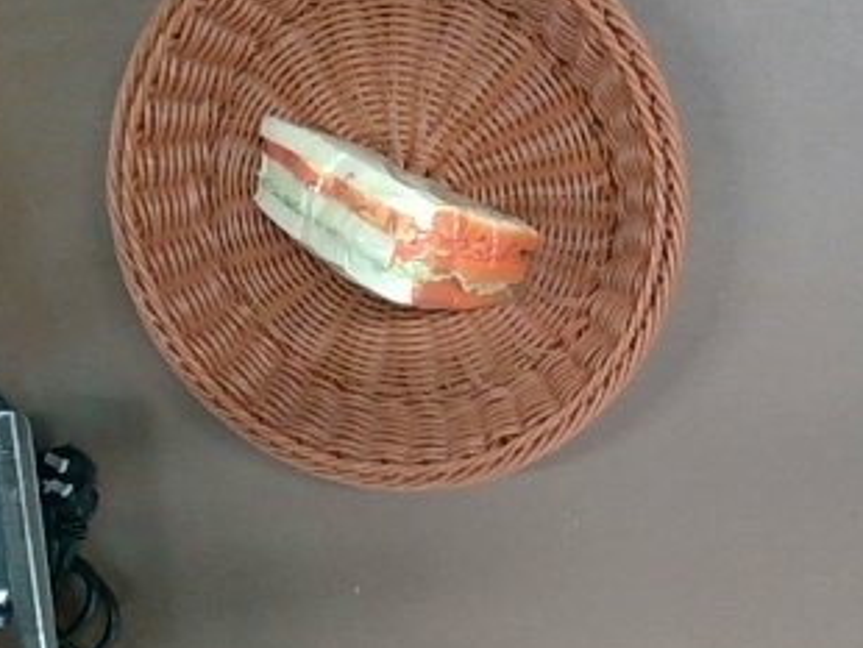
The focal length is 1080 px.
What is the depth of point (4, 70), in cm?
58.2
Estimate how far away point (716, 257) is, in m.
0.592
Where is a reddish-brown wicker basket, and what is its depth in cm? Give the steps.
Pixel: (413, 23)
Opposite edges: (109, 189), (683, 189)
Span in the image = 683 − 109 = 574 px
Actual span ≈ 29.2 cm
Distance from the camera = focal length × actual span ÷ span in the image = 1080 × 29.2 ÷ 574 = 54.9 cm
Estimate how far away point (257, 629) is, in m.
0.671
